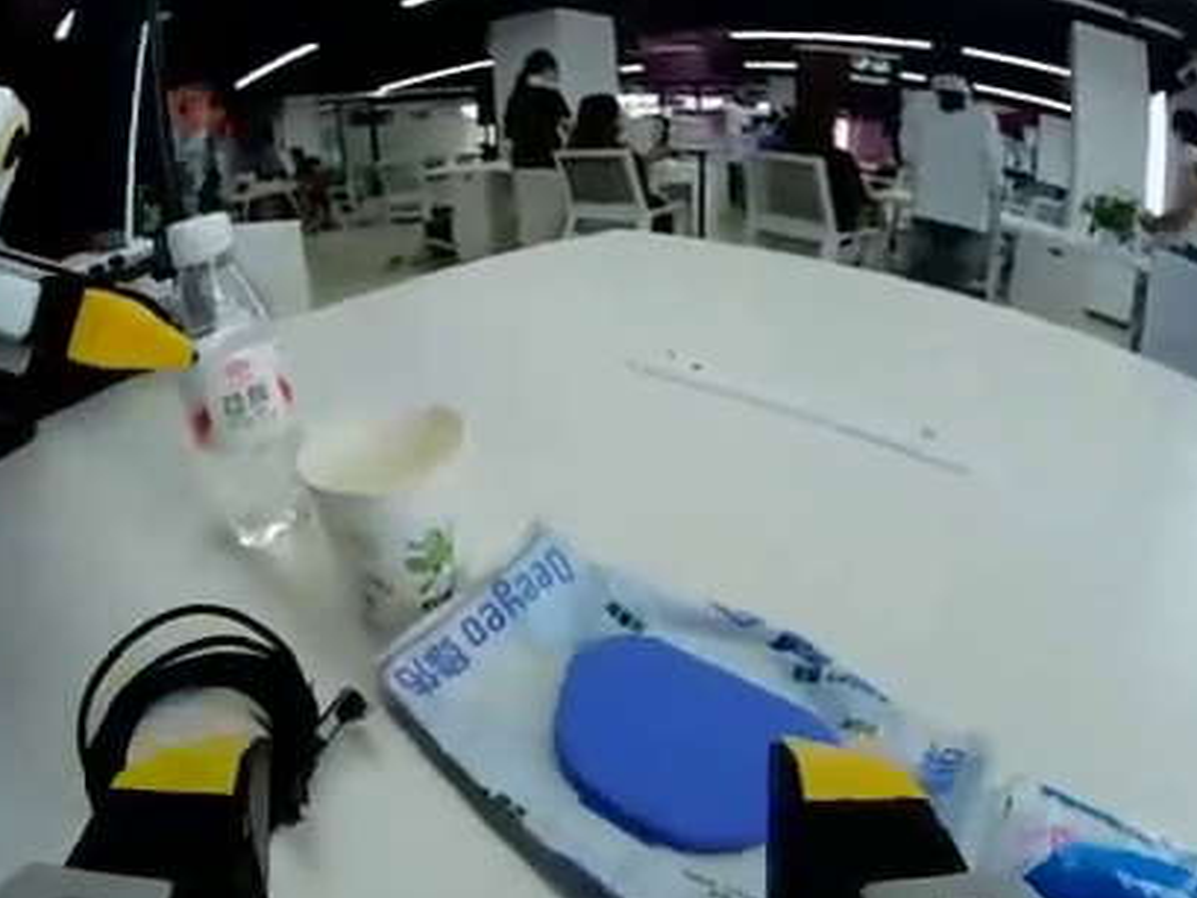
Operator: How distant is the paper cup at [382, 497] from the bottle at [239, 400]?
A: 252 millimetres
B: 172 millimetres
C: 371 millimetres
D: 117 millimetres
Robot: D
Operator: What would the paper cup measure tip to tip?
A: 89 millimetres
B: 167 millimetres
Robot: A
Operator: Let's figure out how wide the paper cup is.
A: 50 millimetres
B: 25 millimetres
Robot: A
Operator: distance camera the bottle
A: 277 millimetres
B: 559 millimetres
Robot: A
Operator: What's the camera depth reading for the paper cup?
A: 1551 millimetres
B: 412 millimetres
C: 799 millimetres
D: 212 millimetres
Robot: D
